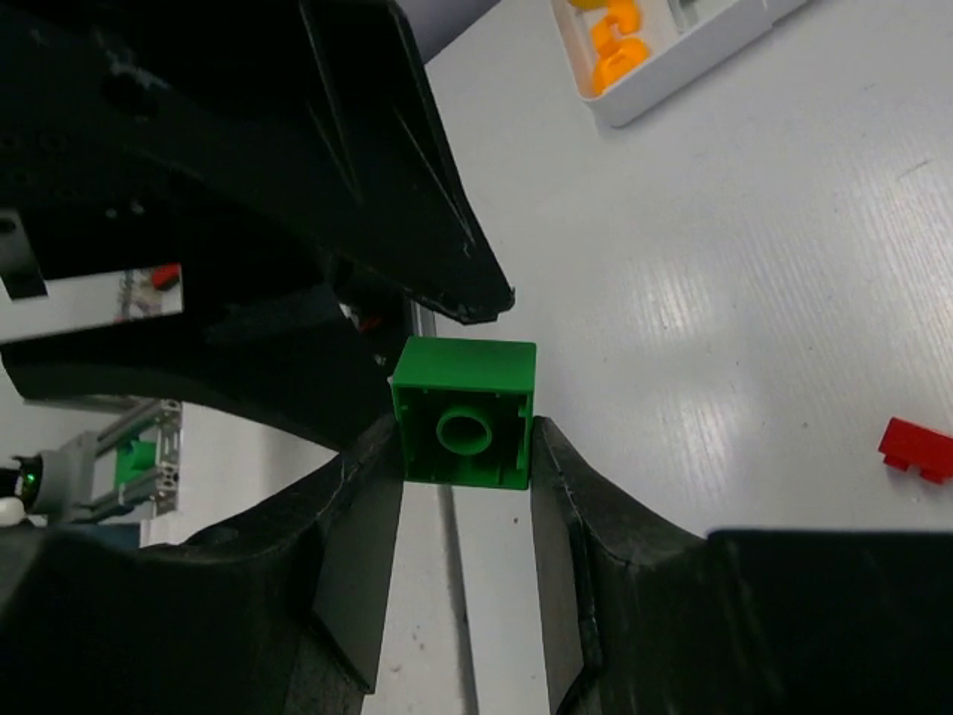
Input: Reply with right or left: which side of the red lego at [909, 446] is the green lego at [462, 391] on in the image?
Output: Left
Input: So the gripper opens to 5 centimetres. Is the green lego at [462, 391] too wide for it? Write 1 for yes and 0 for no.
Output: 0
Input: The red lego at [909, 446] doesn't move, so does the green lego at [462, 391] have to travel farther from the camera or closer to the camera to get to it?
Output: Farther
